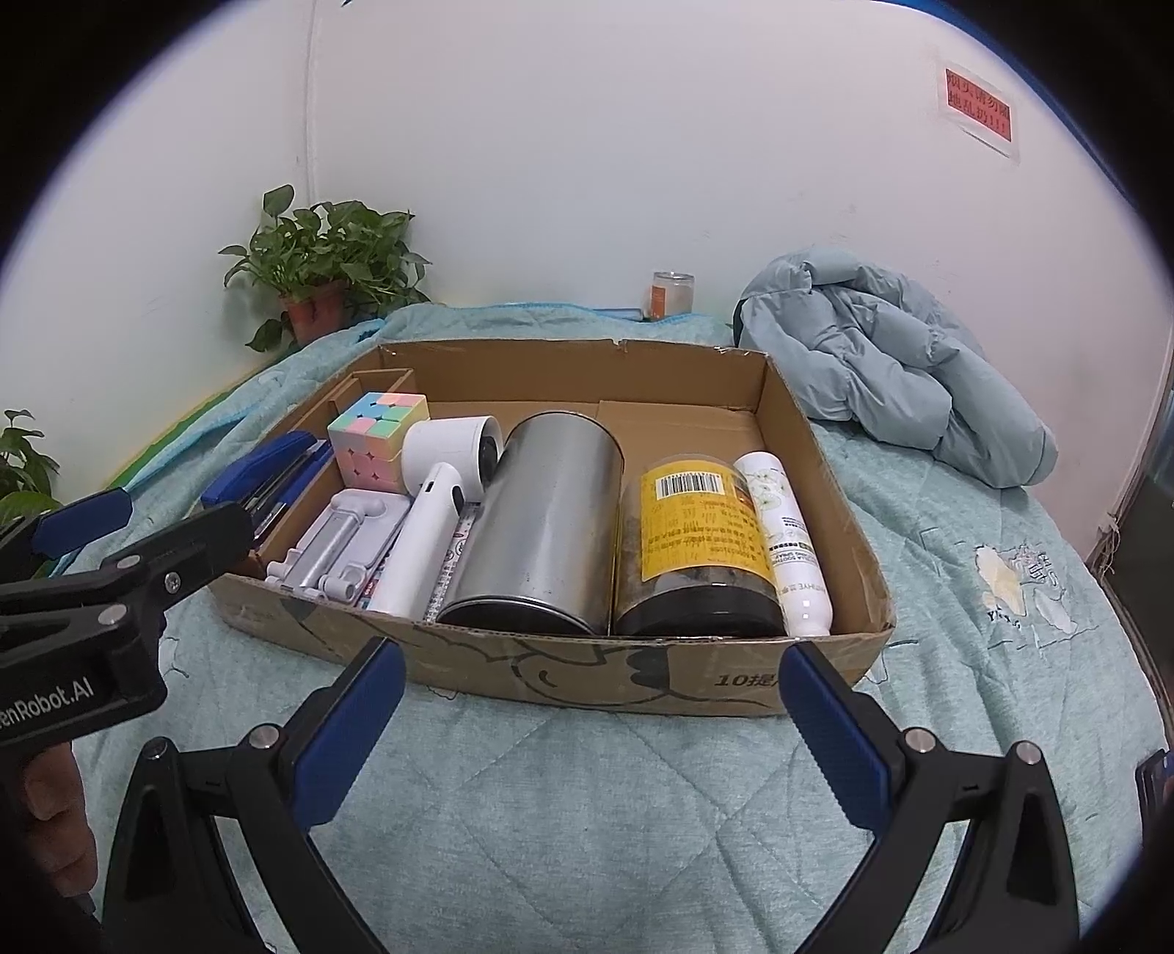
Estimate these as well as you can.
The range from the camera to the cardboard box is one hundred ninety-two millimetres.
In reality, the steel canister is seventy-four millimetres wide.
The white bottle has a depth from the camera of two hundred forty-seven millimetres.
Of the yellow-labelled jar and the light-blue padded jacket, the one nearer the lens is the yellow-labelled jar.
